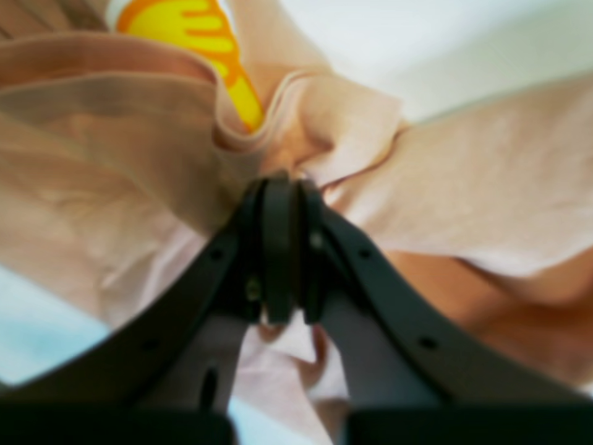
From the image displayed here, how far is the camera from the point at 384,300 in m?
0.069

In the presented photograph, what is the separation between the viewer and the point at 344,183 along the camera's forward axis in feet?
0.417

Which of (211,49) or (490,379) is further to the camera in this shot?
(211,49)

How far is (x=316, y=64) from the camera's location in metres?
0.120

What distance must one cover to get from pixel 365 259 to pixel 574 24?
0.128m

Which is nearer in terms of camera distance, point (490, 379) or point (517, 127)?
point (490, 379)

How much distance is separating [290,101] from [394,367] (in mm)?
94

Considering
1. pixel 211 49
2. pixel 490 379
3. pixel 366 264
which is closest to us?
pixel 490 379

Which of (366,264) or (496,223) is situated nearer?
(366,264)

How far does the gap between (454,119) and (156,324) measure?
12.0 centimetres

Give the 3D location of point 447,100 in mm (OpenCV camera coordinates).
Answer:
(57, -46, 128)

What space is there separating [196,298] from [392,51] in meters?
0.114

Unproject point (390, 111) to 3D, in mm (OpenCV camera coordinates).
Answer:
(34, -40, 123)

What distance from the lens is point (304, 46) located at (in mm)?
119

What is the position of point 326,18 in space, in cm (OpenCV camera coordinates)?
(1.1, -7.5, 12.4)

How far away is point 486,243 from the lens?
0.124 metres

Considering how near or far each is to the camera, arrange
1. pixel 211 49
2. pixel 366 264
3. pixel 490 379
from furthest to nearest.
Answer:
pixel 211 49 → pixel 366 264 → pixel 490 379

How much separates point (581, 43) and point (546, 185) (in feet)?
0.186

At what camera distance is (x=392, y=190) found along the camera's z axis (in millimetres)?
126

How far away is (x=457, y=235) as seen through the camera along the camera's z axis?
0.124 meters

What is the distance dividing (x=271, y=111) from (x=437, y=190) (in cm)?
6.7

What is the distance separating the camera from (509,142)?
0.409 feet

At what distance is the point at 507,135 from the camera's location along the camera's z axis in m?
0.125
